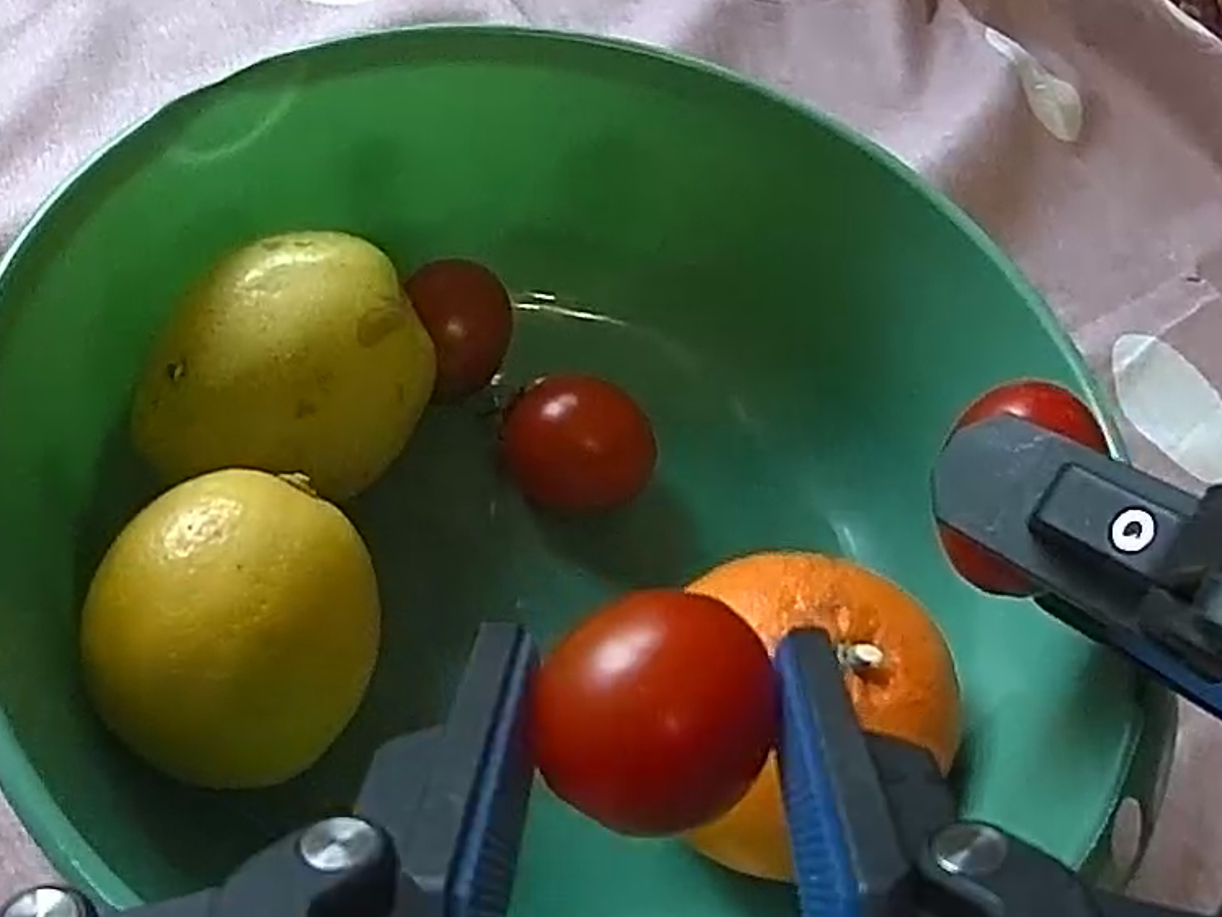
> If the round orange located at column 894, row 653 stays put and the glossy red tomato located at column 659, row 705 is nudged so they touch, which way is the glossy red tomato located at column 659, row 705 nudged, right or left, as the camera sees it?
Right.
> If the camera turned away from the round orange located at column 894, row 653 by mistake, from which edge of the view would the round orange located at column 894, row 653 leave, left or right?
Right.
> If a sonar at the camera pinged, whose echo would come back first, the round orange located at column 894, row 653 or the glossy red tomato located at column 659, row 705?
The glossy red tomato.
